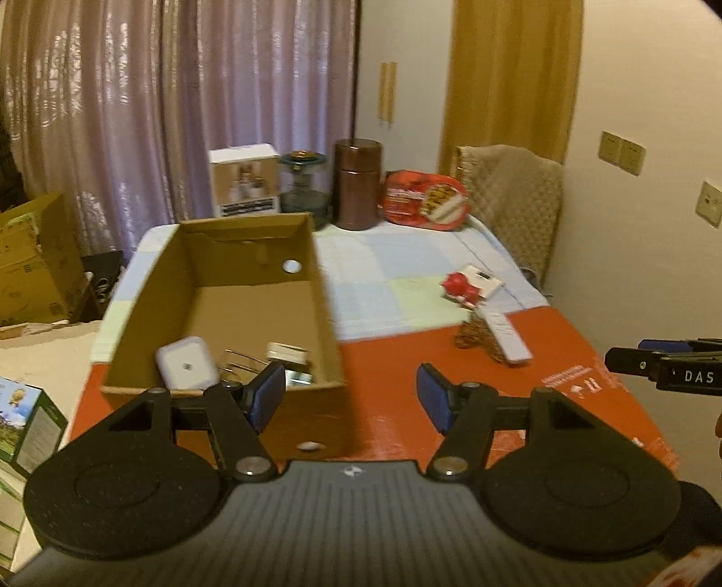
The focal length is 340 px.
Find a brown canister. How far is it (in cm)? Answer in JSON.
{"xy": [357, 183], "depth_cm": 70.7}
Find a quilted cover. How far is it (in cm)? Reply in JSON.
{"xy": [514, 198], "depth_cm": 88.5}
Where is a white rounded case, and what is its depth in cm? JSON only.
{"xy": [186, 368], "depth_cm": 36.4}
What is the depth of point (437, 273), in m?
0.63
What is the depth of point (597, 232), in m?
0.86
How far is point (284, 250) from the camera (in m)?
0.54
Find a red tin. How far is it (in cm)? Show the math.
Location: (424, 198)
Edge pixels: (423, 228), (430, 173)
Size in pixels = sqrt((430 - 423)^2 + (228 - 173)^2) = 55 px
True size: about 13.1 cm
Distance from the camera = focal length * true size / size in pixels = 340 * 13.1 / 55 = 81.0 cm
